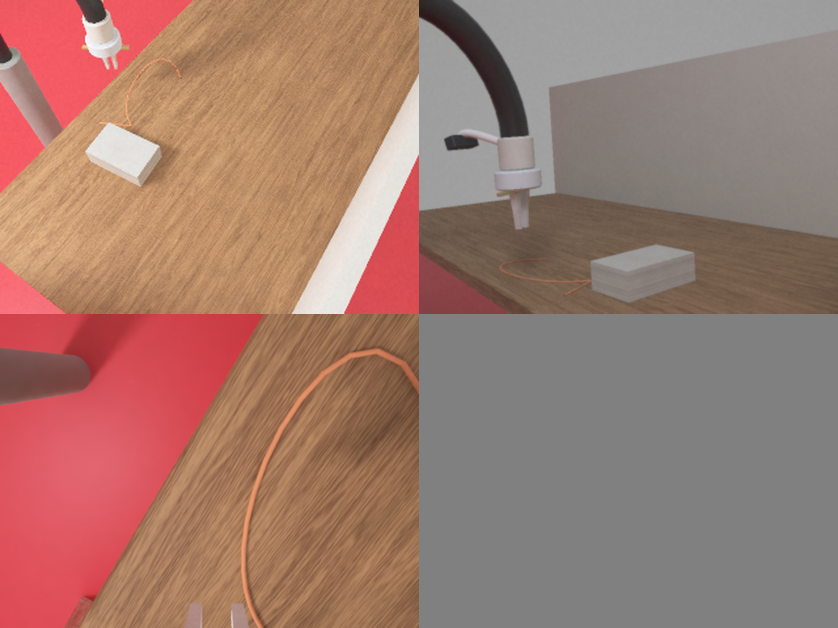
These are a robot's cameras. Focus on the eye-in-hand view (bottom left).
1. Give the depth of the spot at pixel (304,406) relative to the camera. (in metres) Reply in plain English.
Roughly 0.239 m.
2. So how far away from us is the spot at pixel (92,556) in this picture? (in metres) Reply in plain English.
0.988 m, roughly.
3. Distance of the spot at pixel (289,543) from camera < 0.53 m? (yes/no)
Yes.
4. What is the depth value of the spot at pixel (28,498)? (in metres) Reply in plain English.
I'd say 0.938 m.
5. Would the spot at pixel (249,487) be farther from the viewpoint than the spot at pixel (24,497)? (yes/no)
No.
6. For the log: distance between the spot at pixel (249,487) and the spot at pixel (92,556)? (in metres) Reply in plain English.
0.853 m or so.
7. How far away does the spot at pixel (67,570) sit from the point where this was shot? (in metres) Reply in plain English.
It's about 1.002 m away.
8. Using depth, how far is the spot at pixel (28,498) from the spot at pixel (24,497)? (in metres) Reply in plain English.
I get 0.011 m.
